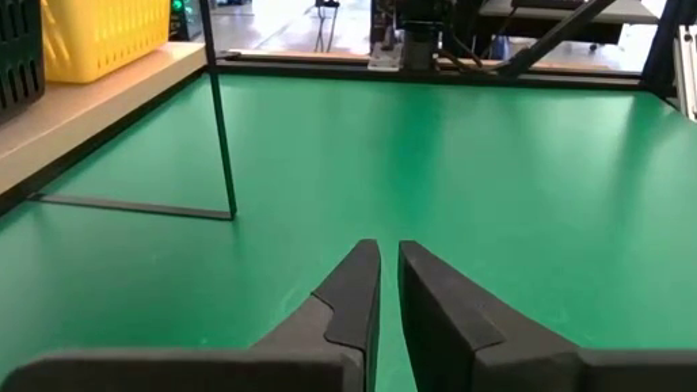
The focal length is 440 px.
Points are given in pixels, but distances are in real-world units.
- distance from the spot at pixel (259,175) to the spot at pixel (383,80): 36.4 centimeters
- viewer distance to the spot at pixel (383,80): 73.4 centimeters
- line length the spot at pixel (369,137) to the spot at pixel (589,60): 60.1 centimeters
- the spot at pixel (486,320) vs the spot at pixel (259,175) nearer camera: the spot at pixel (486,320)
- the spot at pixel (486,84) depth (from camera): 72.7 centimeters
- foreground pick, the spot at pixel (433,327) vs the spot at pixel (369,137): the spot at pixel (433,327)
- line length the spot at pixel (433,327) to the spot at pixel (486,84): 71.7 centimeters
